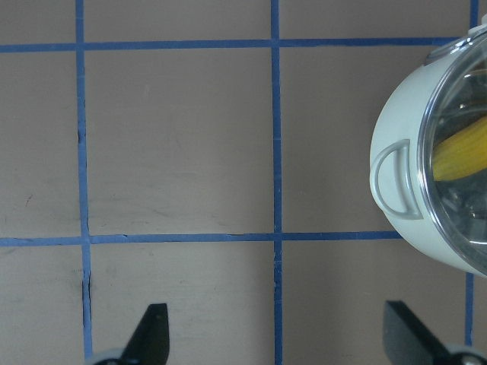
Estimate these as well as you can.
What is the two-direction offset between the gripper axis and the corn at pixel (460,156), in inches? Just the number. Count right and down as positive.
+7.9, -2.5
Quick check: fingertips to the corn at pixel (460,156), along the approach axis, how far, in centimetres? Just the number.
19.5
